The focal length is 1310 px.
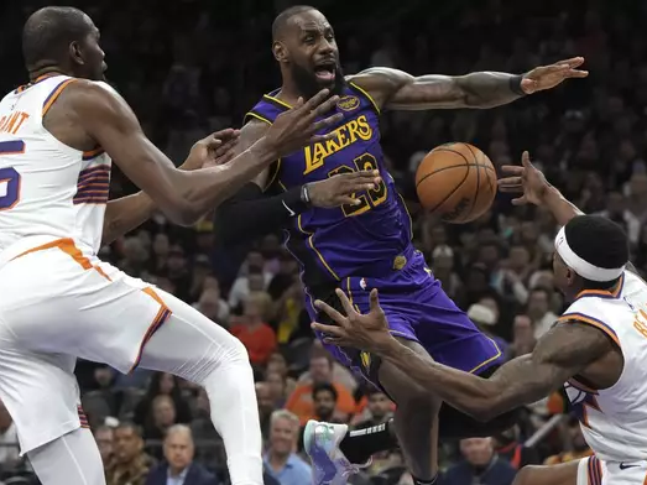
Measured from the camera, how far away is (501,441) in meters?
9.53

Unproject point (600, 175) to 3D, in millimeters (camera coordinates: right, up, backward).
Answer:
(3071, 747, -14552)

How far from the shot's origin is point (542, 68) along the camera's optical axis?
6.86 metres

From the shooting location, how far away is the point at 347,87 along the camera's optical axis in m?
6.82

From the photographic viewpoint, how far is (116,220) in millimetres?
5870

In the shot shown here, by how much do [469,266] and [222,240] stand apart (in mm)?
6111

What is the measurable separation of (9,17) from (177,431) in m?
10.4

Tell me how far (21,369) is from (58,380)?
0.49 feet

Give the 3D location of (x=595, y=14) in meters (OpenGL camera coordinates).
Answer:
(3.57, 2.99, -17.22)

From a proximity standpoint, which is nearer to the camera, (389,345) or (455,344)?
(389,345)

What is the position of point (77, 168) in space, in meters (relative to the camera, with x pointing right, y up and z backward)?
(-0.95, 0.28, -5.07)

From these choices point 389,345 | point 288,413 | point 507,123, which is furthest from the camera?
point 507,123

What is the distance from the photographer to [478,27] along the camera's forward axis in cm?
1737

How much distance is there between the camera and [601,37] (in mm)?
16863

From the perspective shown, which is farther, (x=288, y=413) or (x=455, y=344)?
(x=288, y=413)

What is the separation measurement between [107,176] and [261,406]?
5324 mm

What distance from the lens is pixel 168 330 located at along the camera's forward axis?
5.04 metres

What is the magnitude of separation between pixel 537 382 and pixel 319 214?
1.86 m

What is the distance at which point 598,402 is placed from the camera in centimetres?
545

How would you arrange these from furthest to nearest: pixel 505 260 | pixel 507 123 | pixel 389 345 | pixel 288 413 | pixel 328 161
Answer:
pixel 507 123, pixel 505 260, pixel 288 413, pixel 328 161, pixel 389 345

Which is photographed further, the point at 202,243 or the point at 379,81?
the point at 202,243

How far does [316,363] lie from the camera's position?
1082 cm

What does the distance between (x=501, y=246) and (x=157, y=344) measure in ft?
27.1
